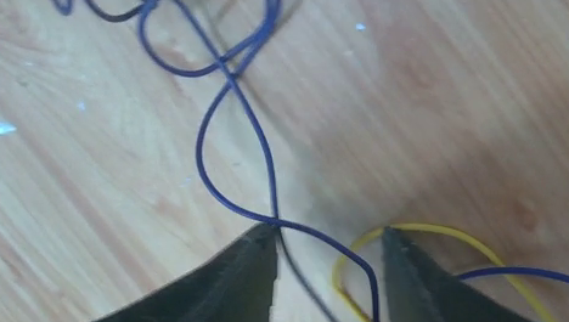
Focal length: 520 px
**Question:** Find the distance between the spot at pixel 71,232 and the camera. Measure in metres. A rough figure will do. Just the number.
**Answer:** 0.22

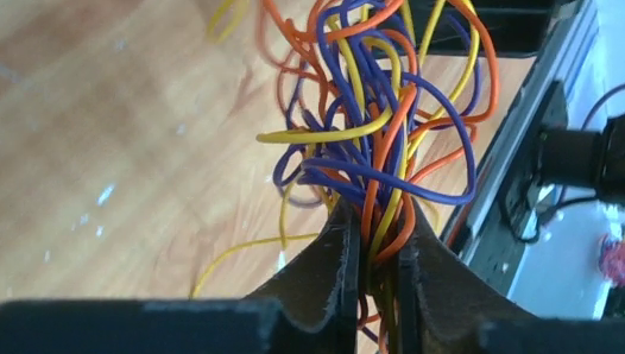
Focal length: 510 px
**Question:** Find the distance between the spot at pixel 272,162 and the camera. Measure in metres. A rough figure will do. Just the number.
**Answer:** 0.26

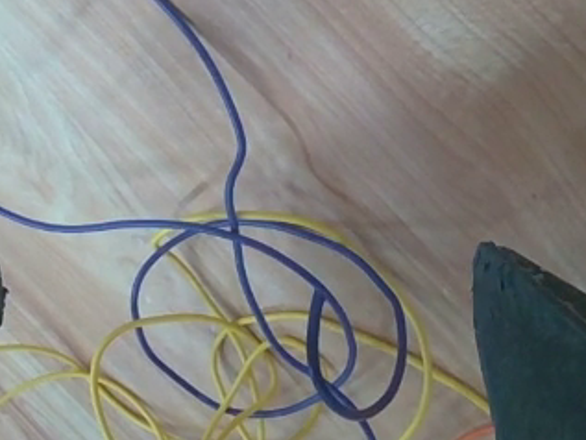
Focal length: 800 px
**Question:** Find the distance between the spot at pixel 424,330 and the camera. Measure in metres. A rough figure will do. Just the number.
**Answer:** 0.19

